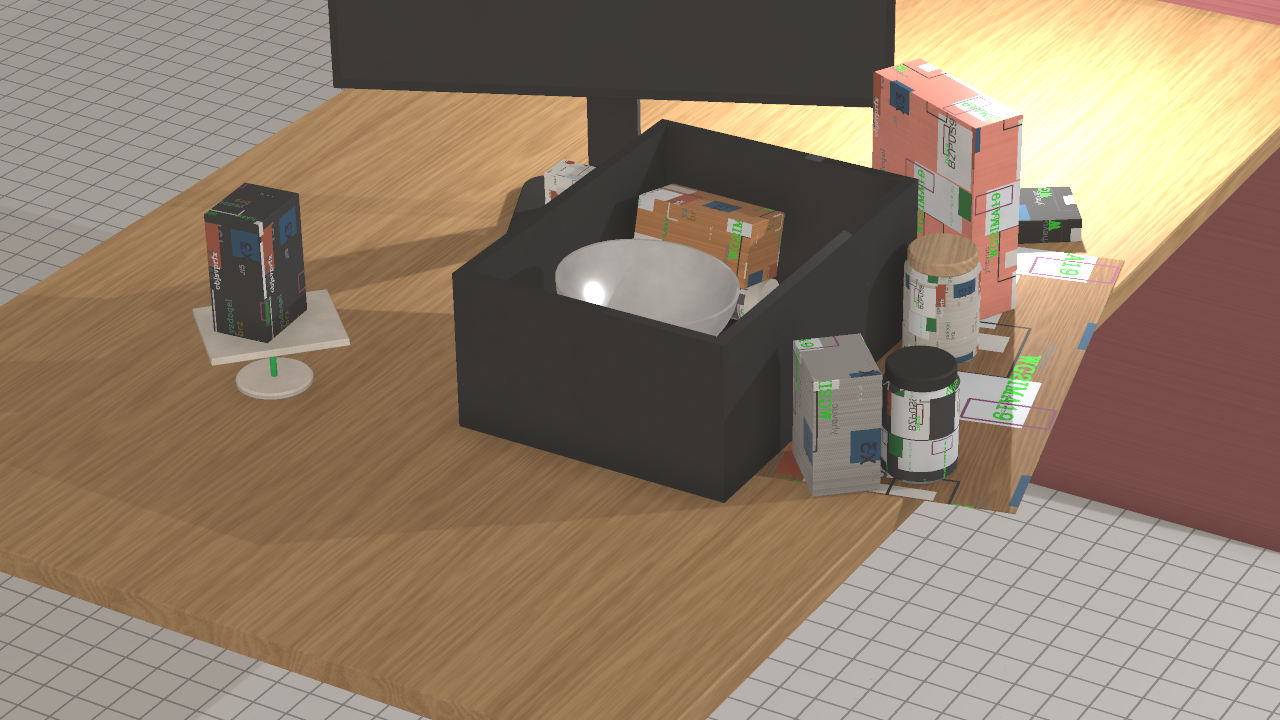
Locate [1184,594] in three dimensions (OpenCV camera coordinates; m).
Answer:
(0.706, 0.304, 4.491)

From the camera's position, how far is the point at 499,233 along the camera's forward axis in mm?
3784

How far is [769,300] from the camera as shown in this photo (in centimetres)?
327.2

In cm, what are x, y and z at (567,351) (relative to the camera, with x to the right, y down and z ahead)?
(-6.9, -0.8, 329.9)

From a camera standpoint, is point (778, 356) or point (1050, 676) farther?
point (1050, 676)

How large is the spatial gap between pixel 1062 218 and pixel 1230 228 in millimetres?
732

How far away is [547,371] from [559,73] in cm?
51.2

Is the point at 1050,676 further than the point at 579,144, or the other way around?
the point at 1050,676

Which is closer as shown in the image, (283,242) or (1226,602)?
(283,242)

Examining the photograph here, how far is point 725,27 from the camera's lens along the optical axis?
367.3 centimetres

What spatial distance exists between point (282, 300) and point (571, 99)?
29.33 inches

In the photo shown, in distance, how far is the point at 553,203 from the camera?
3460 millimetres

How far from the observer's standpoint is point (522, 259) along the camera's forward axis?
341.9 centimetres

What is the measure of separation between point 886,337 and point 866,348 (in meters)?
0.243

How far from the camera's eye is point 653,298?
11.312 feet

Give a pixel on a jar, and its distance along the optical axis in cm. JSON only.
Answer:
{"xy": [942, 295], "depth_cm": 345.5}

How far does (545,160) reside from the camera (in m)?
3.943

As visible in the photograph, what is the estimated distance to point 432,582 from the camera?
3168 millimetres
